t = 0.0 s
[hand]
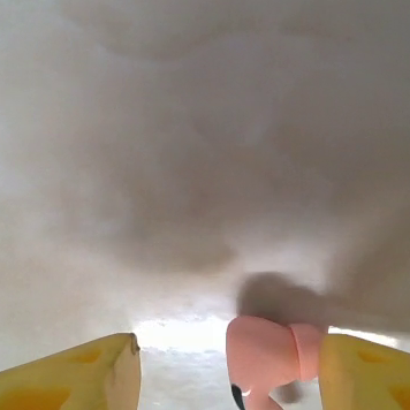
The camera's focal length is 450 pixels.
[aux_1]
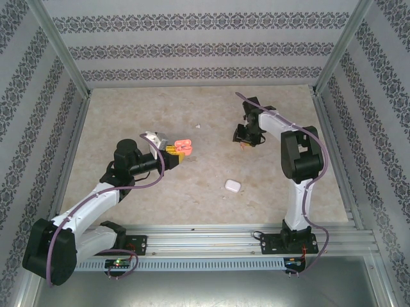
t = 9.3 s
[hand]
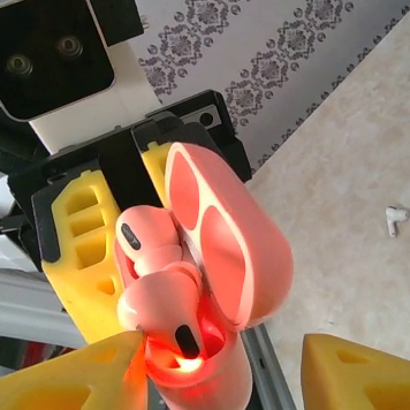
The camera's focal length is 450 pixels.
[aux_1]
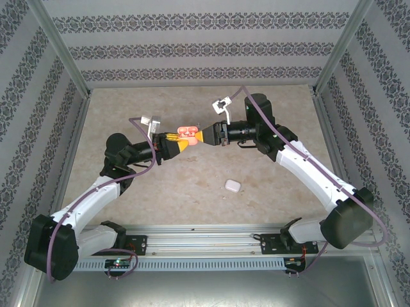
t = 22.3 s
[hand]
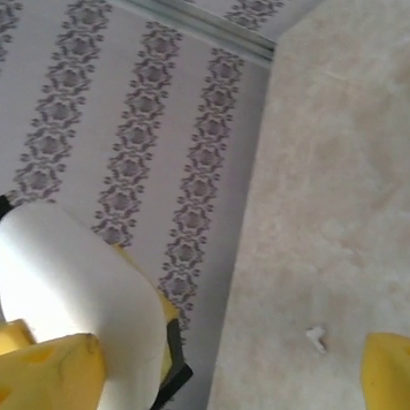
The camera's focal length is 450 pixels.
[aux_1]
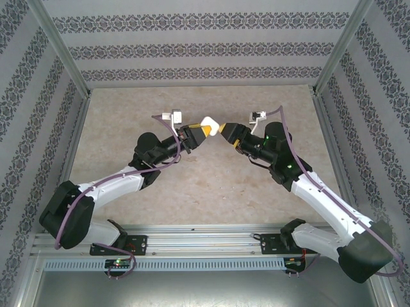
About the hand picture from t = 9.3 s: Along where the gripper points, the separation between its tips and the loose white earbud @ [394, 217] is 34 cm.
